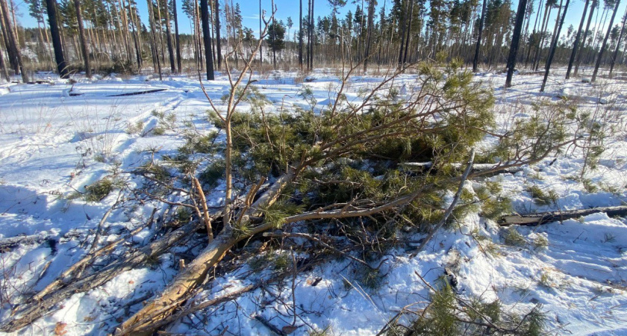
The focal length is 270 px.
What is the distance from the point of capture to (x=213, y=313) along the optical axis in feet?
5.32

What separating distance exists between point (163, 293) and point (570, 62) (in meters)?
19.4

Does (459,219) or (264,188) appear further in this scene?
(264,188)

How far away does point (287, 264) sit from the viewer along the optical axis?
1.99m

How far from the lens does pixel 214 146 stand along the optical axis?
361 centimetres

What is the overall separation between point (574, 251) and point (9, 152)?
19.0 ft

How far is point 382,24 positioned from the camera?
87.0ft

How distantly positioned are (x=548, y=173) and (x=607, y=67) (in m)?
34.6

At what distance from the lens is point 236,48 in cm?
196

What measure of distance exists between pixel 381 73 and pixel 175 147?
40.4 feet

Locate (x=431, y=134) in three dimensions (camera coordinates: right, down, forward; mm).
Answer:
(1245, -350, 2828)

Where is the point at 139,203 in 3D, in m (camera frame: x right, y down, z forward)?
(-1.65, 0.34, 2.54)

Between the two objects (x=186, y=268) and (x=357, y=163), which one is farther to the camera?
(x=357, y=163)

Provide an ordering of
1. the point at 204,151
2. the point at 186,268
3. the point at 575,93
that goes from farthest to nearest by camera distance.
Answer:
the point at 575,93
the point at 204,151
the point at 186,268

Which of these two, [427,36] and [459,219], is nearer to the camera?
[459,219]

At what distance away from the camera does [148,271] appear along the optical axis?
1969 millimetres

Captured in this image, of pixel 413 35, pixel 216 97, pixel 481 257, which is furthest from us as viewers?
pixel 413 35

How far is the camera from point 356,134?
278 centimetres

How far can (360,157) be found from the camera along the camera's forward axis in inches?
119

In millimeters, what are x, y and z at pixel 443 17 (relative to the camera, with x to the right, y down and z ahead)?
(11402, -13166, 23516)

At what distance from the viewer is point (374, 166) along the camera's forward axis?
2.99 metres

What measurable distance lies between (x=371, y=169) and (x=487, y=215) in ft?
3.84

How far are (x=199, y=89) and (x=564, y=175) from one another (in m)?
8.29
